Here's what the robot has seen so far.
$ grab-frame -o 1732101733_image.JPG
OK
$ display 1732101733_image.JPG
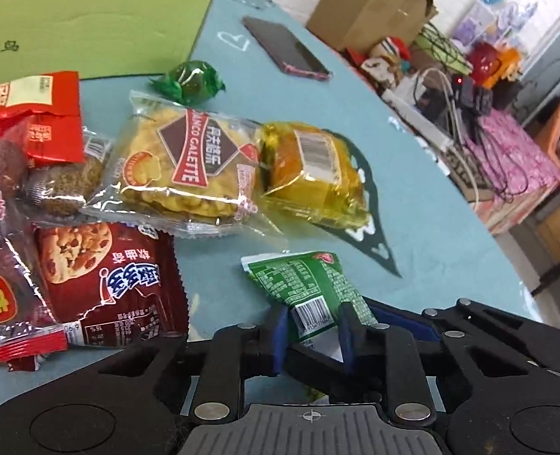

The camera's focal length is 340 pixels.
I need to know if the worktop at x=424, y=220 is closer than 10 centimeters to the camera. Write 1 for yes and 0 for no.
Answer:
0
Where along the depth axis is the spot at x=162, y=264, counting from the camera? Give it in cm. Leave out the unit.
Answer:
14.2
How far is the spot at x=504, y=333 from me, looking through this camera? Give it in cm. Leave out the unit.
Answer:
14.1
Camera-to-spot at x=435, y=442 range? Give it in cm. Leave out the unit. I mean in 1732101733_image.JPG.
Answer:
4.7
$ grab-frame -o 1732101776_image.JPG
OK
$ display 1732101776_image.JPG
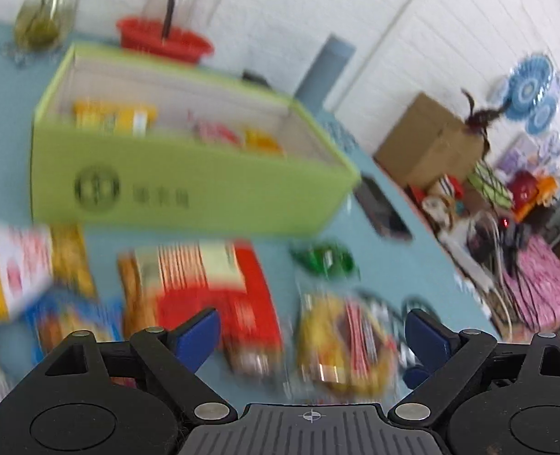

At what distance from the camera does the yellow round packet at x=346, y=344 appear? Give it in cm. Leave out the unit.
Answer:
23.7
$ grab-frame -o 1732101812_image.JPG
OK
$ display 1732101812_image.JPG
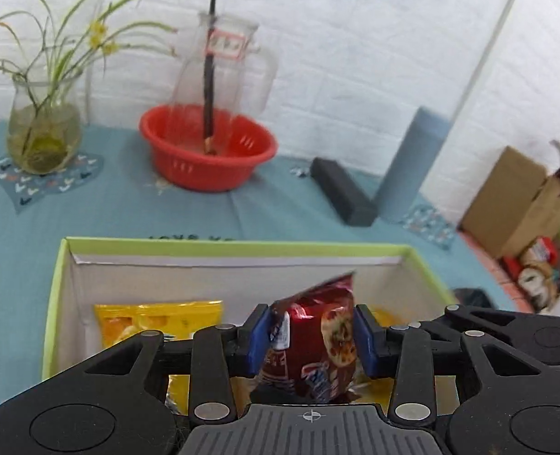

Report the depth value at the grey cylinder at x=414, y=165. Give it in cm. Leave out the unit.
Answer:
46.6
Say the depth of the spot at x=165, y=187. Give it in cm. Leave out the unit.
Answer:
40.7
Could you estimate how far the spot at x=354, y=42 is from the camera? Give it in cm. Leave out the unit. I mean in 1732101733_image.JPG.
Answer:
75.7
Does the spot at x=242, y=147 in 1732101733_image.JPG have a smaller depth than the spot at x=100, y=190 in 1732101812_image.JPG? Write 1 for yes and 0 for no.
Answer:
1
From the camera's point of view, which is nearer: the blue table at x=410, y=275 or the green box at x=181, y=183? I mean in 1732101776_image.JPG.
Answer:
green box
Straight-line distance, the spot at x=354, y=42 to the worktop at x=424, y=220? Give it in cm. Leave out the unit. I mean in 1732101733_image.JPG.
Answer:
65.4
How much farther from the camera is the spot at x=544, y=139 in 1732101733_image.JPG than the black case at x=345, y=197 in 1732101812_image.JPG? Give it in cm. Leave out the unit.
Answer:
148.3
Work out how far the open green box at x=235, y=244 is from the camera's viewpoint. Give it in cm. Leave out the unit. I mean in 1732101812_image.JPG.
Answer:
22.5
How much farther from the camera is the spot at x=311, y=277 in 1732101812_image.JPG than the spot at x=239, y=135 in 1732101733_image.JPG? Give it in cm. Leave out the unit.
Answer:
6.0
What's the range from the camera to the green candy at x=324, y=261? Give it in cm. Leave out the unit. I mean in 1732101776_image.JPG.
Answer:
30.9
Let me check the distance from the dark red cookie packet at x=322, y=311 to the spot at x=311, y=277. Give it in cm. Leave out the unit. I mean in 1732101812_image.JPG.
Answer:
13.4
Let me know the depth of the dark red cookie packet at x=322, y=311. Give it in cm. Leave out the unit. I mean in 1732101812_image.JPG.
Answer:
13.8
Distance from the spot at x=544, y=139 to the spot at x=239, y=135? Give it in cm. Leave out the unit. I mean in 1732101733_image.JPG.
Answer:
274.0
